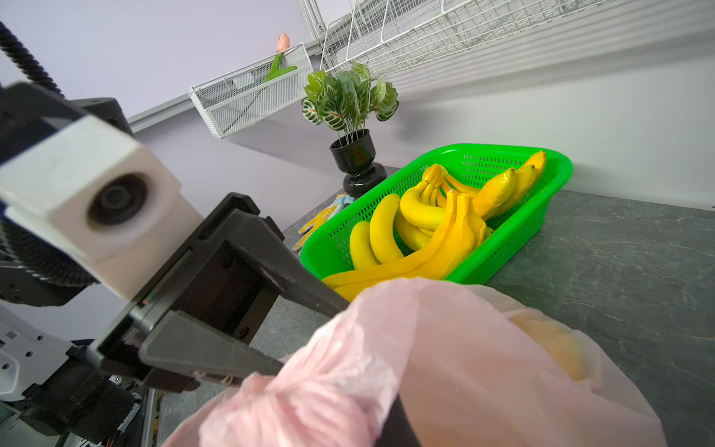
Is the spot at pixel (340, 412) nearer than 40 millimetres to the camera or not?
Nope
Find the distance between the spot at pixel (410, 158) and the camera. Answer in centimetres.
72.1 centimetres
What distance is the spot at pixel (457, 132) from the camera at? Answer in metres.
0.563 metres
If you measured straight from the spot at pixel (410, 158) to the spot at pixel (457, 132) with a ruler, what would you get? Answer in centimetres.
17.6 centimetres
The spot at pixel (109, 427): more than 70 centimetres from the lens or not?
Nope
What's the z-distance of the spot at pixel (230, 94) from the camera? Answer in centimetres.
60.1 centimetres
